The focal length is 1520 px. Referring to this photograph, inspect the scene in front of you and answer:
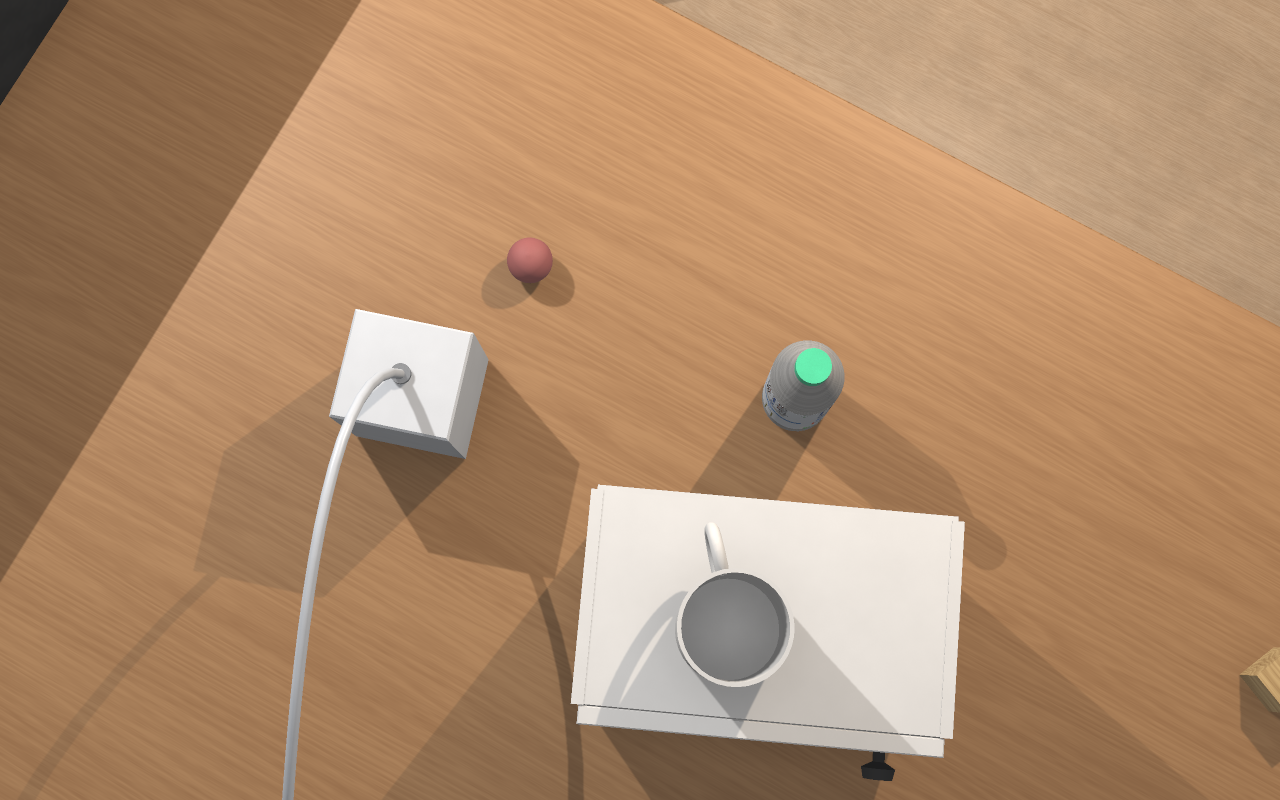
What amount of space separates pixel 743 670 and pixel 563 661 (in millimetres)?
295

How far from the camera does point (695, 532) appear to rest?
3.766ft

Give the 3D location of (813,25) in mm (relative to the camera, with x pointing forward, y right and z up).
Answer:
(2187, 250, 540)

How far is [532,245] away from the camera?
140.2 centimetres

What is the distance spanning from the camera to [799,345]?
1.302 metres

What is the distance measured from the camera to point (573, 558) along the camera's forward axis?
139.5 centimetres

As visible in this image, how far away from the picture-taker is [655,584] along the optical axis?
114.2 centimetres

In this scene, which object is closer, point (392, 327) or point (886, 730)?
point (886, 730)

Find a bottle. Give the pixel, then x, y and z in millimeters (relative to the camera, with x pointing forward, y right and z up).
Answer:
[802, 385], at (1276, 137, 12)

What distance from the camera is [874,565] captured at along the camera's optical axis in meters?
1.143

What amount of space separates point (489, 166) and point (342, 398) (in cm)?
29.7

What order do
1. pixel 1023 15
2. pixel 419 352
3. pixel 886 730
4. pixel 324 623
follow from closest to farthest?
pixel 886 730
pixel 419 352
pixel 324 623
pixel 1023 15

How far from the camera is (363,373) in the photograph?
129.8 centimetres

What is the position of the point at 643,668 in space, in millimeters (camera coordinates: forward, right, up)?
(1132, 3, -201)

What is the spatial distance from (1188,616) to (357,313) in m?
0.796

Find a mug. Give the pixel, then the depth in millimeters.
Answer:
(733, 622), 1133 millimeters

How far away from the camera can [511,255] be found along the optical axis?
1406mm

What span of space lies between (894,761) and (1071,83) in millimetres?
1186

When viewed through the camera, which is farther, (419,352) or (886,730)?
(419,352)
